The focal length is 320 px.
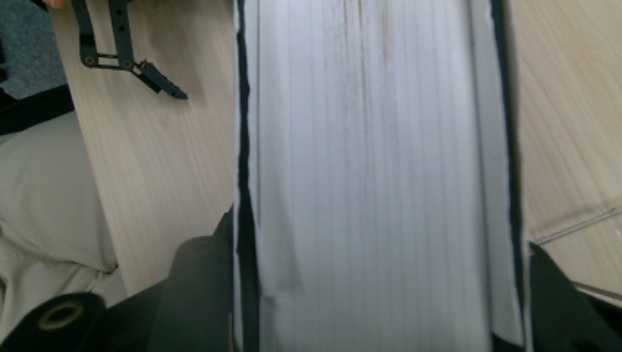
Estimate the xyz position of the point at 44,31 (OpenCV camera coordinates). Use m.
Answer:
(-0.788, -0.427, 0.939)

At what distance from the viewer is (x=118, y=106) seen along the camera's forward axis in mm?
272

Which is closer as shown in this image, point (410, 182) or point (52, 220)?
point (410, 182)

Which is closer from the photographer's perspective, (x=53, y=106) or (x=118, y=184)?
(x=118, y=184)

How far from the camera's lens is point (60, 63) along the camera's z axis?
0.924 m

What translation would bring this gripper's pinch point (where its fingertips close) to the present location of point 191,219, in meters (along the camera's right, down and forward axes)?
(-0.105, 0.029, 0.144)

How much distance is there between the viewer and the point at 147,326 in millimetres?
60

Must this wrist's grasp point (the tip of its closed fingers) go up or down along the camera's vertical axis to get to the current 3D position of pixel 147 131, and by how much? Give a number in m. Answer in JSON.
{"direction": "up", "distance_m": 0.044}

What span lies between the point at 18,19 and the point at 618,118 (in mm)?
1376

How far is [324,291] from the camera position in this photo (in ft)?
0.213

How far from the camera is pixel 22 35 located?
3.090ft

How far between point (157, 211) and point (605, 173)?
35.4 centimetres

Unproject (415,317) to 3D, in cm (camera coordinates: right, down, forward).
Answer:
(2.1, 2.8, 6.4)

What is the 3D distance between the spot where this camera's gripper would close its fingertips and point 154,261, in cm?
20.4

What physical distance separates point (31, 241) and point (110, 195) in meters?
0.135

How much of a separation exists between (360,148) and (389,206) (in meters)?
0.013

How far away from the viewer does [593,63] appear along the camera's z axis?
0.256m

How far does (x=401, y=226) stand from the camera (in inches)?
2.55

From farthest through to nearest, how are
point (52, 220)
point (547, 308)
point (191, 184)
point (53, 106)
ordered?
point (53, 106) > point (52, 220) > point (191, 184) > point (547, 308)

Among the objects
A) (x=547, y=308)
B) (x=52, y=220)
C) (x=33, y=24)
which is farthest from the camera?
(x=33, y=24)

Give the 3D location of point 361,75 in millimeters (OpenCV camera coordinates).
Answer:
(11, -21, 67)

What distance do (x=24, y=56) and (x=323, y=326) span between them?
127.5 centimetres

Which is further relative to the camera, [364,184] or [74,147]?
[74,147]

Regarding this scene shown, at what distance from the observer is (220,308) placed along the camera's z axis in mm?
57

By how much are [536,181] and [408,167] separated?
0.239 metres

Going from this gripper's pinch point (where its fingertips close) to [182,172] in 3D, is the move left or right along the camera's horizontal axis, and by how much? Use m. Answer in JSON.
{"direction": "left", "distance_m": 0.114}

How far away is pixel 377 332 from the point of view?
64 mm
